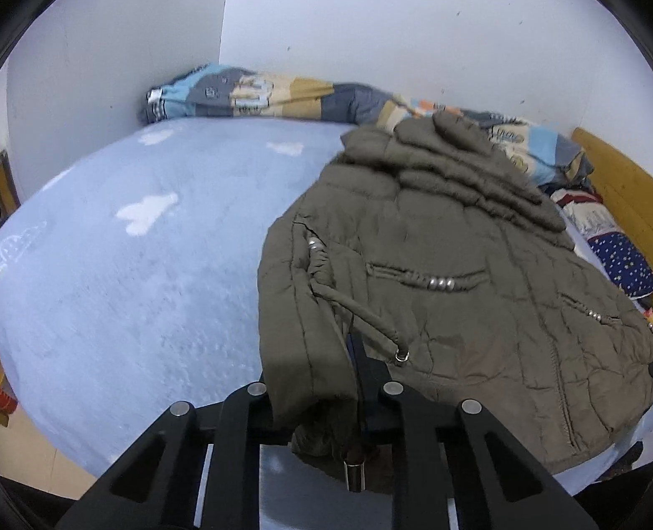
Input: At what distance from the camera does the blue bed seen at 118,265 appear (metres)? Answer in JSON.
Output: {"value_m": 0.204}
Input: What depth does the camera see pixel 260,193 at (metres)? Answer in JSON.
Output: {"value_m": 0.325}
Input: Pick the nearer of pixel 292,79 and pixel 522,158. Answer in JSON.
Output: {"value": "pixel 522,158"}
Input: What distance is there between the blue bed seen at 118,265 and pixel 454,217 (metres)? Answer in JSON.
Output: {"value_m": 0.390}
Input: How far away from the viewer does pixel 478,216 sit (metres)? Answer in JSON.
Output: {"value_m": 0.306}
Input: How much distance separates the camera from pixel 454,217 (metres)? Answer in JSON.
Output: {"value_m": 0.288}
Input: Distance, pixel 516,213 to pixel 260,193 (metres)? Answer in JSON.
Output: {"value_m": 0.393}
